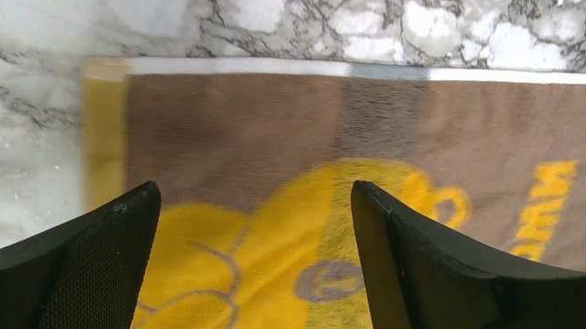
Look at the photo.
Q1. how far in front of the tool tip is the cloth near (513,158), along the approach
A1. Roughly 6.6 centimetres

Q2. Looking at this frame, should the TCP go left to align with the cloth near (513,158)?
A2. No

